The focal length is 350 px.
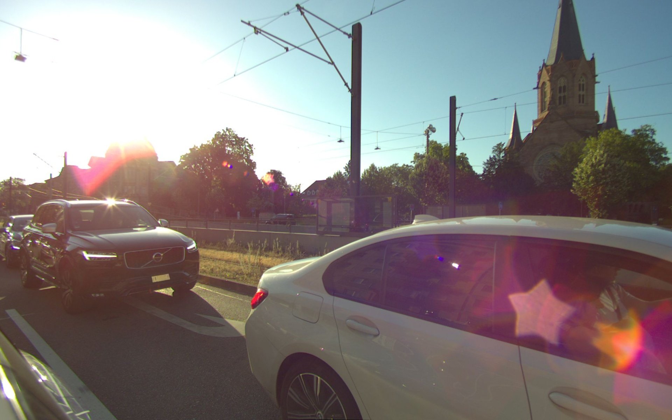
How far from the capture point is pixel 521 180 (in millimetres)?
61169

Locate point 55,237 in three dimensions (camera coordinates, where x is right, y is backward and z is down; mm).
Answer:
(-4559, -5782, 460)

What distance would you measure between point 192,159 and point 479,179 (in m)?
59.7

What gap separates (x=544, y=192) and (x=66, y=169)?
68017 millimetres

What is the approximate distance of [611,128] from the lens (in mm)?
52163

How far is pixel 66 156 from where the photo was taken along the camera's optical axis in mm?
34764

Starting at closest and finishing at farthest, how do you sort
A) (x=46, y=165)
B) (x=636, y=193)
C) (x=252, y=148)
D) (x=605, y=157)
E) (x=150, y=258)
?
(x=150, y=258) < (x=605, y=157) < (x=46, y=165) < (x=636, y=193) < (x=252, y=148)

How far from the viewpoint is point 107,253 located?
16.7ft

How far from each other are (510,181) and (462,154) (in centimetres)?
1478

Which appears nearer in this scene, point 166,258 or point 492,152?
point 166,258

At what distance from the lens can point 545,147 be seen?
78708 millimetres

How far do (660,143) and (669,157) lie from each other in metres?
2.62

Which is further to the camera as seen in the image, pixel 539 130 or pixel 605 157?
pixel 539 130

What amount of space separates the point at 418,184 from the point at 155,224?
31315 mm

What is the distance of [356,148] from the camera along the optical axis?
10990mm

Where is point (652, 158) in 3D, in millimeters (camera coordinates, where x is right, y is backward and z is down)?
(43874, -47544, -6611)

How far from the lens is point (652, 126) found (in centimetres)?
4861

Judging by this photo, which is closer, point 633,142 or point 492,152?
point 633,142

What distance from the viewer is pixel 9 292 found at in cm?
667

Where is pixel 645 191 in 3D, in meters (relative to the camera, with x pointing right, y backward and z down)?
(43.99, -48.88, -2.28)

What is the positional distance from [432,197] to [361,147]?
25.4m

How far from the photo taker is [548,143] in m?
78.1

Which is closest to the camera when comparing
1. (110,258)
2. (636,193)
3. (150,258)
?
(110,258)
